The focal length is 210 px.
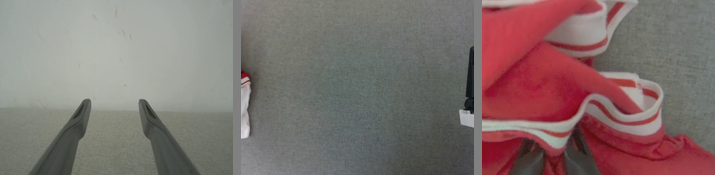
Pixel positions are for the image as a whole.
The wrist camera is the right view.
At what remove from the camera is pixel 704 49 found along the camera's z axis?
0.420ft

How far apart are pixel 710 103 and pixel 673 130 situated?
1.00 inches

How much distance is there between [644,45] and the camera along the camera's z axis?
12.8cm

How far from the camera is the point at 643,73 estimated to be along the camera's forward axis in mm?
127

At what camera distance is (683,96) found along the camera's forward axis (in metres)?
0.129

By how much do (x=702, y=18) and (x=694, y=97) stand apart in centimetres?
4.4

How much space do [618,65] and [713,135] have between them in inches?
2.65

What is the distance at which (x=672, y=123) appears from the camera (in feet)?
0.424

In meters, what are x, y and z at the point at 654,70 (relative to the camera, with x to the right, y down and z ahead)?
(0.031, -0.010, 0.128)

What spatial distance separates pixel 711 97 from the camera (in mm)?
129

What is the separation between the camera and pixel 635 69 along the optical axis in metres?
0.127

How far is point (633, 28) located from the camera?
0.127 metres

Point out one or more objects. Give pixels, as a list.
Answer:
- garment (482, 73)

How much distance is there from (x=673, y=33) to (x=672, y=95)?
0.035m

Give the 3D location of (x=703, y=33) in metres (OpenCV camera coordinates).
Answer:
(0.058, -0.030, 0.128)
